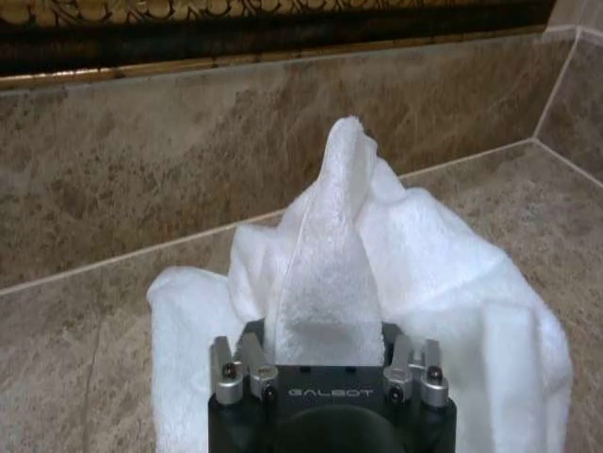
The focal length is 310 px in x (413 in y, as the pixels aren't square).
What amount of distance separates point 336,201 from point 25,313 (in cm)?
25.7

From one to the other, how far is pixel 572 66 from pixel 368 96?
0.308 metres

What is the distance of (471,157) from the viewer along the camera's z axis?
0.413m

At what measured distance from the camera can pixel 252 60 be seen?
0.808 ft

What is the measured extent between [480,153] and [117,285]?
1.450 feet

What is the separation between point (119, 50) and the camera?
208 millimetres

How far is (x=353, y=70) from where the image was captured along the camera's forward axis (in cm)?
28.1

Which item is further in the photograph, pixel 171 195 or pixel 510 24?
pixel 510 24

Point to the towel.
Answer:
(326, 344)

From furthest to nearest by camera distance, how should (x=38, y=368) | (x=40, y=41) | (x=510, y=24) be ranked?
(x=510, y=24), (x=38, y=368), (x=40, y=41)

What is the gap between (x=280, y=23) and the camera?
23.9cm

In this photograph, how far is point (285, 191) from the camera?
312 millimetres

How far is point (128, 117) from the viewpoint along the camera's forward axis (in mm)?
225

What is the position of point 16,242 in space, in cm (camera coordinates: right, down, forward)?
(-22.1, 0.7, 23.4)

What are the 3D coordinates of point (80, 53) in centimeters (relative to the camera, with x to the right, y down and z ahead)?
(-14.8, -8.6, 20.1)

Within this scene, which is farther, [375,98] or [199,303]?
[375,98]

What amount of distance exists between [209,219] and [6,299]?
16.6 centimetres

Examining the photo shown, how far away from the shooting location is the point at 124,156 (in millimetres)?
236
